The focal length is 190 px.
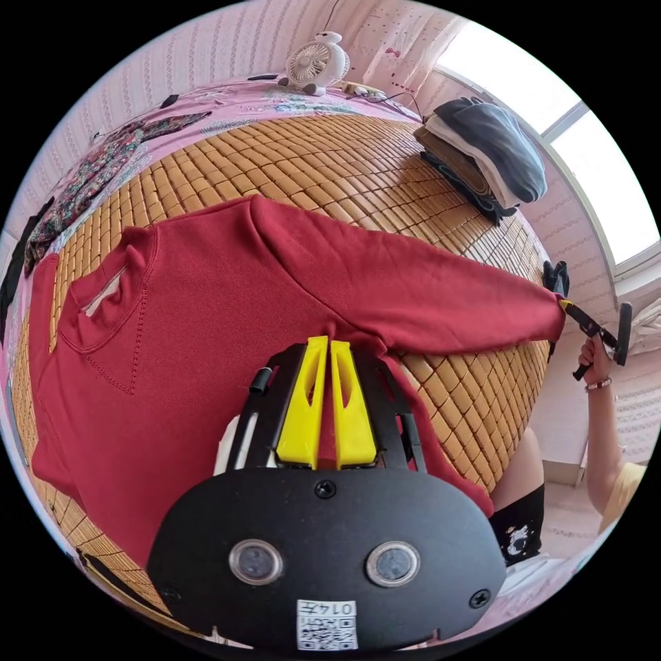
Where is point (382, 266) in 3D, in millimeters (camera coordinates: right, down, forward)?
(57, -81, 214)

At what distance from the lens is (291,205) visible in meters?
0.214

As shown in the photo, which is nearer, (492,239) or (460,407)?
(460,407)

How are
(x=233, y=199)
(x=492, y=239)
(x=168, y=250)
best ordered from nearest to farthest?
(x=168, y=250) < (x=233, y=199) < (x=492, y=239)

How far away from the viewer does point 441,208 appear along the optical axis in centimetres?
29.4

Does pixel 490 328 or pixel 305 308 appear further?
pixel 490 328

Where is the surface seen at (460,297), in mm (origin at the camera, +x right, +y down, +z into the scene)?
(186, -58, 245)

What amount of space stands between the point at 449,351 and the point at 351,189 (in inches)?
10.68

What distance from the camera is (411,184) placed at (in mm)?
288

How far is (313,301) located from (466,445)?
0.904ft

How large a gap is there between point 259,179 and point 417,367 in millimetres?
332

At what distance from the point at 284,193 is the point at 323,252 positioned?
4.68 inches

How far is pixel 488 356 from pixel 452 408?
113 millimetres

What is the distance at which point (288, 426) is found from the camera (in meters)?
0.069

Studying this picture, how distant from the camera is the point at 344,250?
0.670 ft

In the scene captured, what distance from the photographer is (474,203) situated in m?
0.336

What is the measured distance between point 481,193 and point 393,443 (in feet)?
1.751

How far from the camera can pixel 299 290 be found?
183 mm

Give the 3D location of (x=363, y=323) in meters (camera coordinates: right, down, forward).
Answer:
(0.030, -0.012, 0.189)

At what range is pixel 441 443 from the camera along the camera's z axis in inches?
7.73

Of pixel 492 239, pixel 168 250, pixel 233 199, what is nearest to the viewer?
pixel 168 250

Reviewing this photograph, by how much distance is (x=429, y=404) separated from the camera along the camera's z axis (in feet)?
0.661

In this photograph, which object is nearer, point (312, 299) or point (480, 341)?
point (312, 299)
